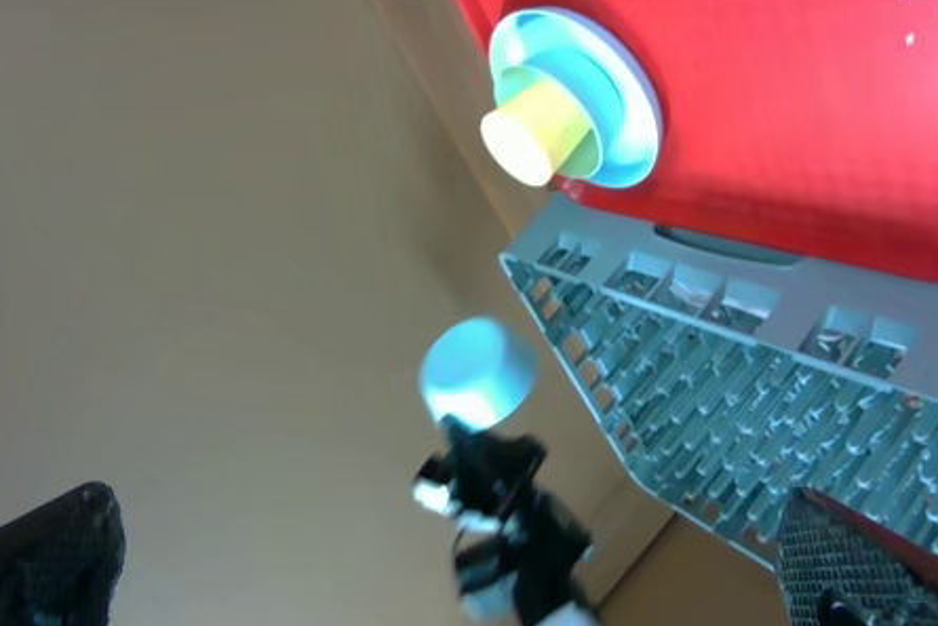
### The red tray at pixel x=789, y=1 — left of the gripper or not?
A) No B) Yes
A)

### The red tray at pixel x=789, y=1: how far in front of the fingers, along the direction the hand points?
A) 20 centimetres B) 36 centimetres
B)

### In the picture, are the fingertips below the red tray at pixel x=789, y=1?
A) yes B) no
A)

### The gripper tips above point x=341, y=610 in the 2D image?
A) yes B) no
A)

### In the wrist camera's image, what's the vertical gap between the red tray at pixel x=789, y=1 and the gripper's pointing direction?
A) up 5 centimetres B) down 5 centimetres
A)

